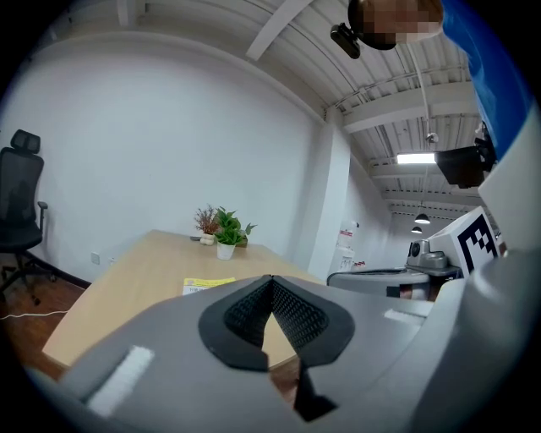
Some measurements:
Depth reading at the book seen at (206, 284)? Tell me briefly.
0.38 m from the camera.
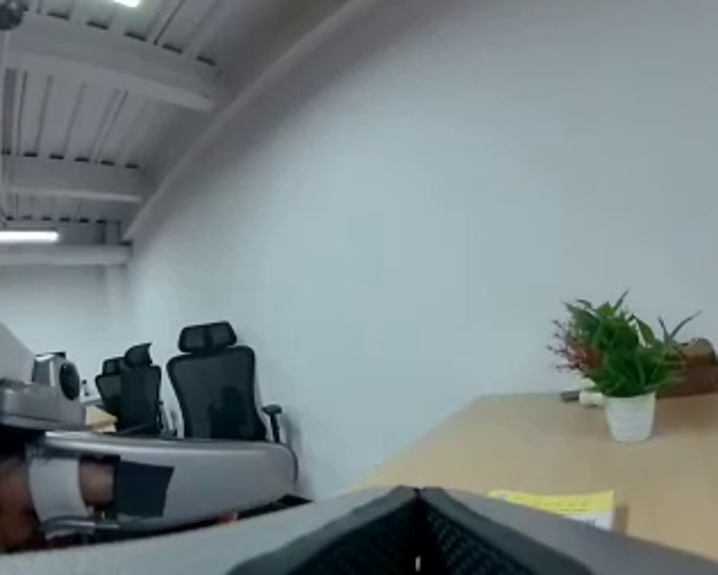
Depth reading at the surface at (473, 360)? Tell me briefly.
1.15 m from the camera.
